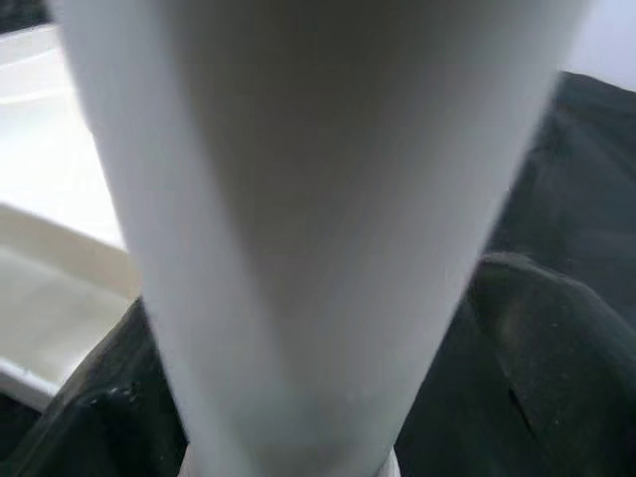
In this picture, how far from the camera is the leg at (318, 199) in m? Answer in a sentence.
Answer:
The depth at the leg at (318, 199) is 0.049 m.
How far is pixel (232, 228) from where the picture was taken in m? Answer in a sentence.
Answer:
As far as I can tell, pixel (232, 228) is 0.051 m from the camera.
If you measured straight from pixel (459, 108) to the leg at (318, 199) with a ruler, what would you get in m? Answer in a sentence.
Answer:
The Euclidean distance from pixel (459, 108) to the leg at (318, 199) measures 0.021 m.
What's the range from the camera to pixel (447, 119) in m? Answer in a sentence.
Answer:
The distance from the camera to pixel (447, 119) is 0.049 m.
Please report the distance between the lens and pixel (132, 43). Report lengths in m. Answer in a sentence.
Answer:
The camera's distance to pixel (132, 43) comes out to 0.045 m.
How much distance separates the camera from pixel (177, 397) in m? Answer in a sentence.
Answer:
The estimated depth of pixel (177, 397) from the camera is 0.067 m.
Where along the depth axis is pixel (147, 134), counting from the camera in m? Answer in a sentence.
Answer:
Relative to the camera, pixel (147, 134) sits at a depth of 0.050 m.
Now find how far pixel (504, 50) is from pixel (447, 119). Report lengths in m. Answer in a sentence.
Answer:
A straight line from pixel (447, 119) to pixel (504, 50) would be 0.012 m long.
